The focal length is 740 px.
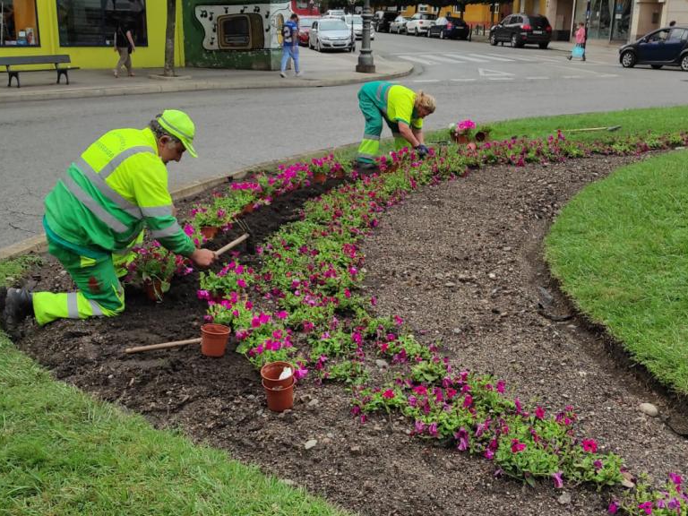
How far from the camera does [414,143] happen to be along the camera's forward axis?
8.30 m

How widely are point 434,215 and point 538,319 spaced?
2.16 metres

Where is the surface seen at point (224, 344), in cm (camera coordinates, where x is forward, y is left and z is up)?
(412, 67, -48)

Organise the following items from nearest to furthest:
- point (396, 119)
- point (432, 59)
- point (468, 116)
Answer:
point (396, 119)
point (468, 116)
point (432, 59)

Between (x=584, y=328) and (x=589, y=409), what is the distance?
1.02 meters

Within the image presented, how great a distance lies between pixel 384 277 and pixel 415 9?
6679 centimetres

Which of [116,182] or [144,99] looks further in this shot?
[144,99]

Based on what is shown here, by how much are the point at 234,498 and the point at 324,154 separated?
702 centimetres

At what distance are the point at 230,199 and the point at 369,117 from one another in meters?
2.48

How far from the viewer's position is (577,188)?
25.5 ft

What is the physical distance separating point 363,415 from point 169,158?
2.02 meters

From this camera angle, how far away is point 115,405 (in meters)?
3.62

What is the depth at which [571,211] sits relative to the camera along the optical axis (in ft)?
22.0

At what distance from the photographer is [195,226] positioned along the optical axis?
598 cm

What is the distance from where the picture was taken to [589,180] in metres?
8.05

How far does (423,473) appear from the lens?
323 centimetres

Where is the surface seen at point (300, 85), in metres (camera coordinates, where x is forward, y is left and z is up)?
(19.55, 1.15, 4.56)

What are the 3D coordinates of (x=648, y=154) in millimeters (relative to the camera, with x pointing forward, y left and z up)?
(9222, -3776, 1285)

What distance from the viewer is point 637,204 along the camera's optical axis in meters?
6.58

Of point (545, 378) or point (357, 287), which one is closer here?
point (545, 378)

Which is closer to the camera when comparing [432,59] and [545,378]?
[545,378]

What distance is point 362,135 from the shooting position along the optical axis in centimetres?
1146

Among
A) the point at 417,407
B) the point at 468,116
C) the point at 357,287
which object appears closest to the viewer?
the point at 417,407
